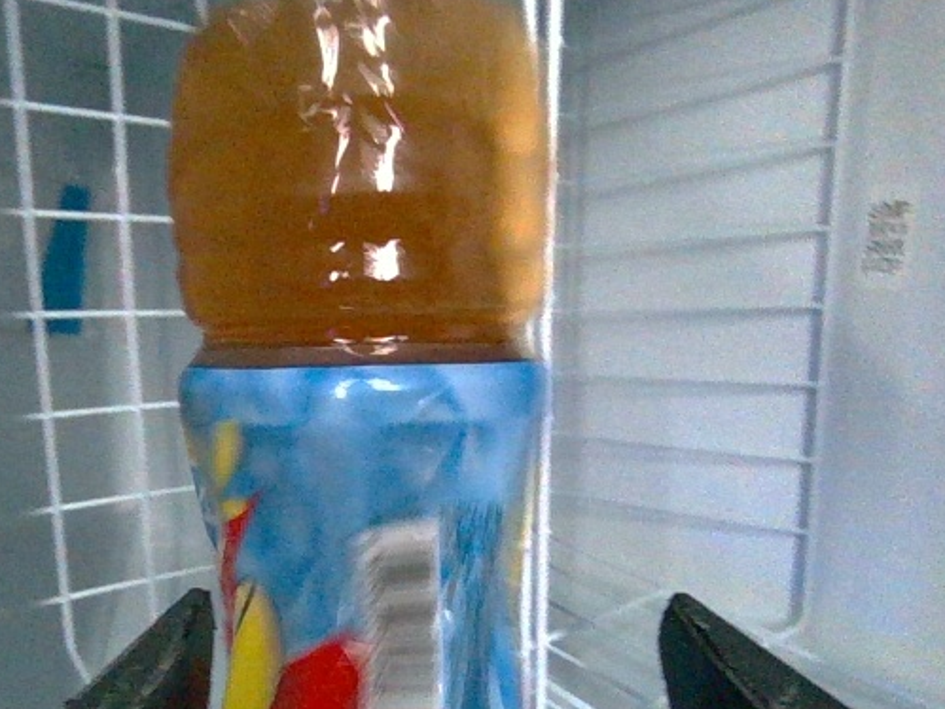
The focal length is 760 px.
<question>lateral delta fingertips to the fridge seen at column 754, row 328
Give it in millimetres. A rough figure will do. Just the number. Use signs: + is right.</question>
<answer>170</answer>
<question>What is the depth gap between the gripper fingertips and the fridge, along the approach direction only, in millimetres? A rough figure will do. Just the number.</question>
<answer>255</answer>
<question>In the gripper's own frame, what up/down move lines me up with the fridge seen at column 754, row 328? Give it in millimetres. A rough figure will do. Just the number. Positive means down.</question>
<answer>56</answer>
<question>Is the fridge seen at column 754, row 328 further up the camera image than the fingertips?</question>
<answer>yes</answer>
